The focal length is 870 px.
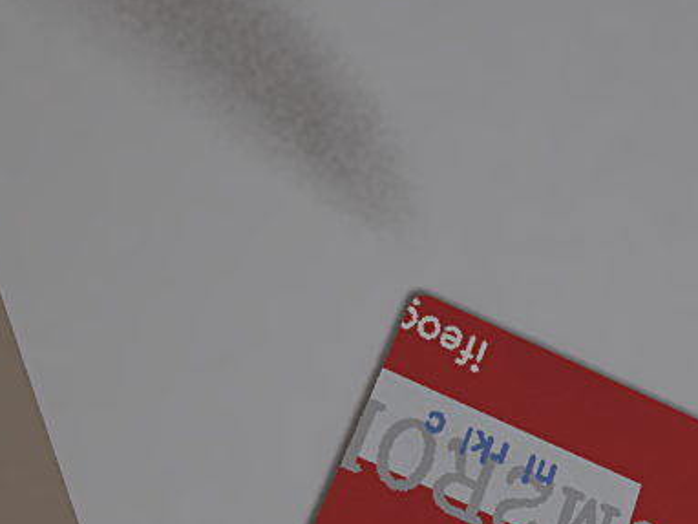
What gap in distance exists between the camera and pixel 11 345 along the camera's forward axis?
154 millimetres

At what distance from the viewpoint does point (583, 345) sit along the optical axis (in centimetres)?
16.5

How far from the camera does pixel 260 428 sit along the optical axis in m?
0.155

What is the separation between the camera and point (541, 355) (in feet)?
0.534

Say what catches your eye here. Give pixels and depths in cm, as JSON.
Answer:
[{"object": "card", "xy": [543, 510], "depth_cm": 15.6}]

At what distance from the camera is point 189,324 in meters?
0.158

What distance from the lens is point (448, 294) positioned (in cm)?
16.4

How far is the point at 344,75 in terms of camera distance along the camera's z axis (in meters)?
0.173
